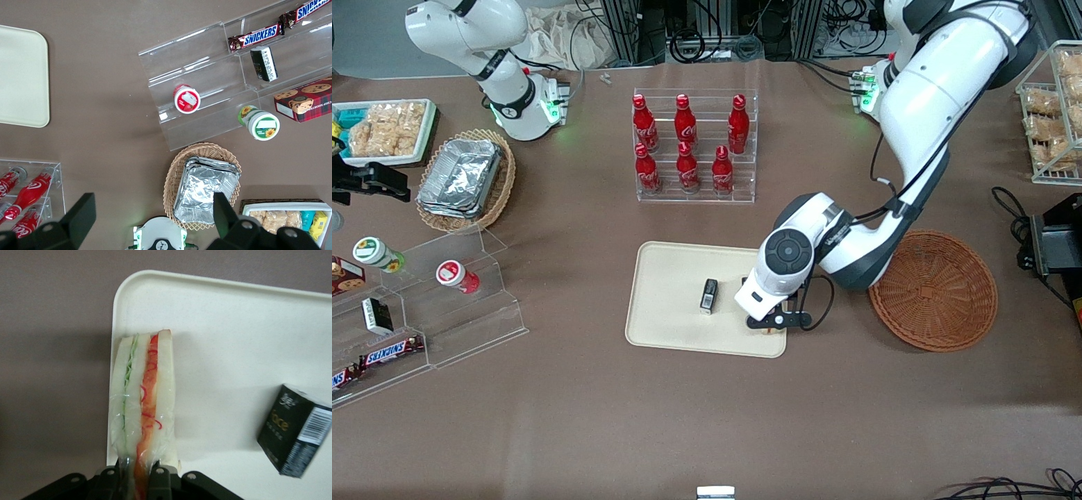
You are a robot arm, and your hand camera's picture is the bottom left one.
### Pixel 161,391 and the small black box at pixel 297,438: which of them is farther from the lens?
the small black box at pixel 297,438

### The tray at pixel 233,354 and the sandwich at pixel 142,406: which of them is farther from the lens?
the tray

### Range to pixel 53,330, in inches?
8.1in

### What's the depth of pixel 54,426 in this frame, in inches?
9.3in

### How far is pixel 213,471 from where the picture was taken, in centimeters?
25.2cm

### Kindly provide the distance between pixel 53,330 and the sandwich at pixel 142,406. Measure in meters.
0.138m

